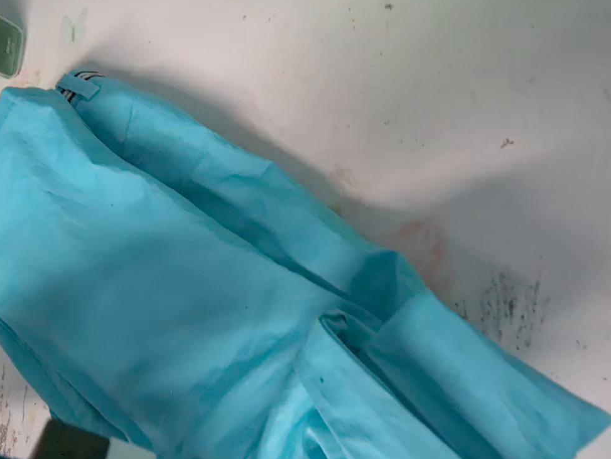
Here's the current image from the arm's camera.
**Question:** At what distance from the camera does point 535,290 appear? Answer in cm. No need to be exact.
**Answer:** Point 535,290 sits about 24 cm away.

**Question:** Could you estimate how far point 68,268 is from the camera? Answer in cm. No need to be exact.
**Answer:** Roughly 29 cm.

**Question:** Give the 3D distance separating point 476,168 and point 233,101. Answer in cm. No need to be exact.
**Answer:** approx 17 cm

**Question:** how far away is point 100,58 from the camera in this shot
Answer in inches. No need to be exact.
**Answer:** I'd say 15 in.

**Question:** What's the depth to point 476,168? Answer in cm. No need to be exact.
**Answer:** Roughly 25 cm.

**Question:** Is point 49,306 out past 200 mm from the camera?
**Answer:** yes

